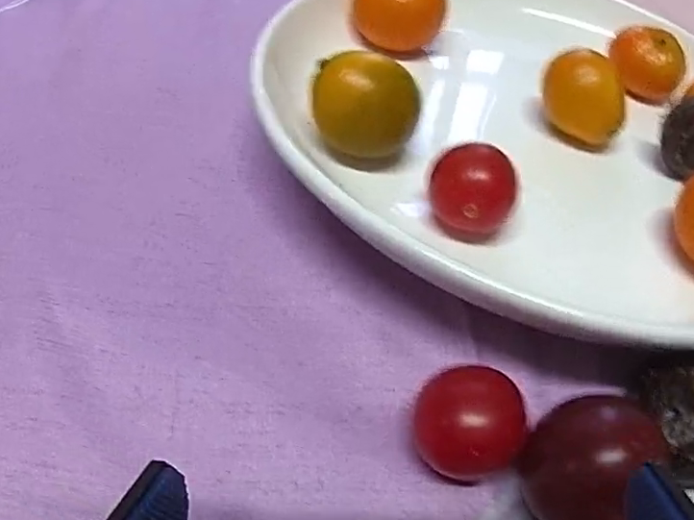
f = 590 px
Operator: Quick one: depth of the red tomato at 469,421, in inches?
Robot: 5.4
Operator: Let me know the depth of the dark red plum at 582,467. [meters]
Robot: 0.127
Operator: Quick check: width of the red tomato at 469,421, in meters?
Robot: 0.029
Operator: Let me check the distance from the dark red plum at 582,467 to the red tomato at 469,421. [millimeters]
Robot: 29
